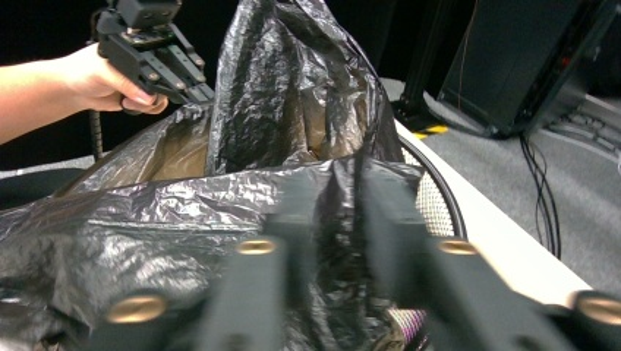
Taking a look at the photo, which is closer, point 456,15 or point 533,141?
point 456,15

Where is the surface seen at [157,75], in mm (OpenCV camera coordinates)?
(-133, -87, 277)

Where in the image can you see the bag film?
(280, 88)

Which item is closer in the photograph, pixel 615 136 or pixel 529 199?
pixel 529 199

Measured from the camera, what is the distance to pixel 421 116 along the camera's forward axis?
185.2cm

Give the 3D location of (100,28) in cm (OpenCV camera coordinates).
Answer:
(-17.8, -12.5, 26.8)

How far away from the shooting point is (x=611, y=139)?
179.9 cm

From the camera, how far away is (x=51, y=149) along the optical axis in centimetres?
113.2

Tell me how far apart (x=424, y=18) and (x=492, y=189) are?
0.88 metres

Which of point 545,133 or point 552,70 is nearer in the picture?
point 552,70

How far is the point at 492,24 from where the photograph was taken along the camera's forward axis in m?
1.48

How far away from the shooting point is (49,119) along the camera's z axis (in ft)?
1.13

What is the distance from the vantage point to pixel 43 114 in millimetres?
335

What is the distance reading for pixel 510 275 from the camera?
0.46 meters

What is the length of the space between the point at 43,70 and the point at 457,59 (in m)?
1.76

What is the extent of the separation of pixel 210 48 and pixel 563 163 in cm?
178.9

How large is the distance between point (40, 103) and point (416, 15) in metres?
1.62

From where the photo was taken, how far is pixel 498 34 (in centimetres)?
148.7
